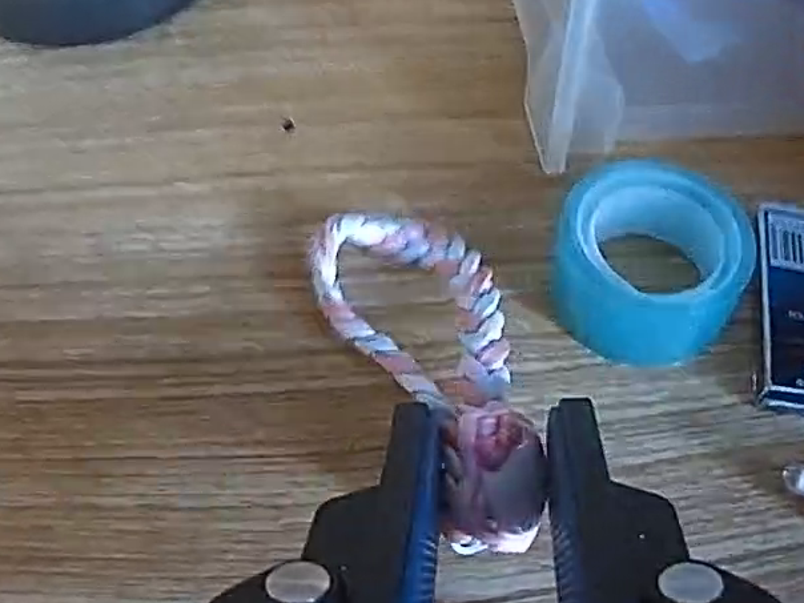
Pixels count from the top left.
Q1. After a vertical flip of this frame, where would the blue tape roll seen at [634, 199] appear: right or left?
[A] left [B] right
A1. [B]

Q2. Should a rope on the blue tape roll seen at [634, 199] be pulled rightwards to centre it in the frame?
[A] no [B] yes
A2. [A]

